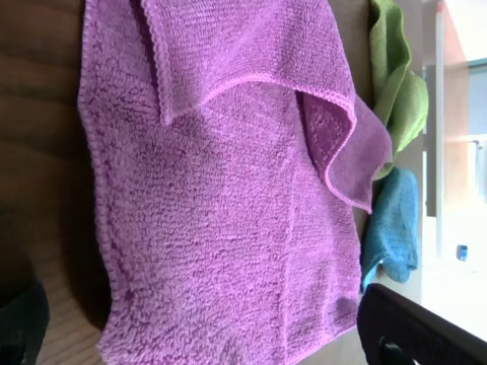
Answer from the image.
**Question:** Suppose the image is mirrored across its horizontal midline. Is the blue cloth located at 391,247 then right or left of centre?
**Answer:** Right.

**Question:** If this photo were flipped left-to-right, on which side would the blue cloth located at 391,247 appear, right or left?
**Answer:** Left.

**Question:** If the robot turns its camera a little to the left, does the green cloth located at 399,86 move toward the middle of the view?
**Answer:** No.

